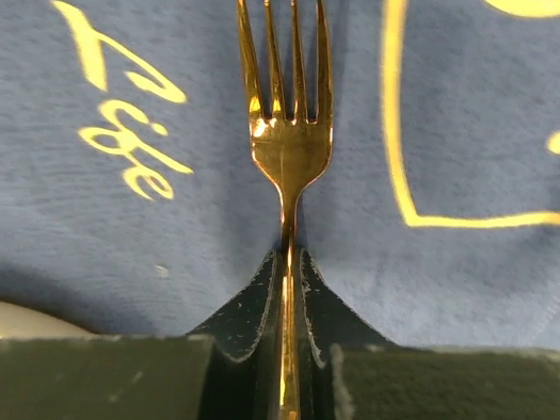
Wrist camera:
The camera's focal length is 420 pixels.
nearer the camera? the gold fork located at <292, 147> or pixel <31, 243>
the gold fork located at <292, 147>
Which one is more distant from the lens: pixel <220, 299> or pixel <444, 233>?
pixel <220, 299>
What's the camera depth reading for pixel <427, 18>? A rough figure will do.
4 in
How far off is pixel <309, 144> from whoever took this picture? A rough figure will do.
5 in
